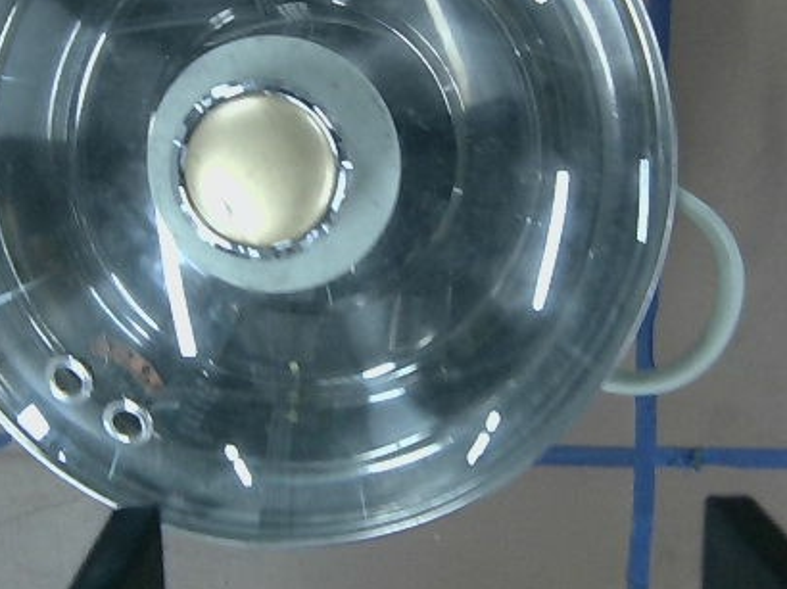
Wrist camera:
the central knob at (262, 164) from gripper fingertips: 9 cm
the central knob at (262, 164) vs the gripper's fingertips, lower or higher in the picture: higher
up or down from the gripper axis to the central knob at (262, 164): up
